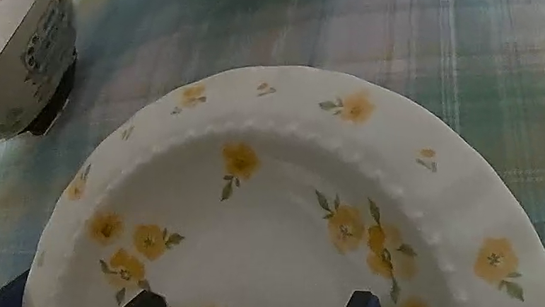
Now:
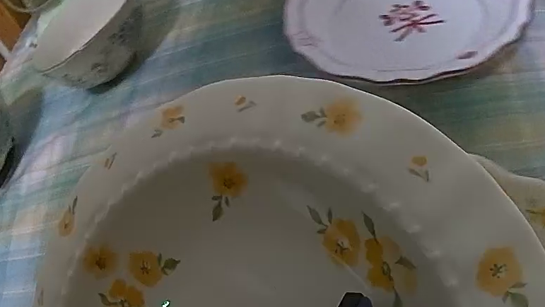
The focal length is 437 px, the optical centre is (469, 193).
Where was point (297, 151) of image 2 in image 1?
moved
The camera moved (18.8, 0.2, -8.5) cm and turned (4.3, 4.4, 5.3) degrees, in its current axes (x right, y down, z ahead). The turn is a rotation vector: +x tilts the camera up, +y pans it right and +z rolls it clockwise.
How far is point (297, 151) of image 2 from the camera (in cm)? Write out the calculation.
In image 1: it moved, so can't triangulate
Depth by eye ≈ 11.7 cm
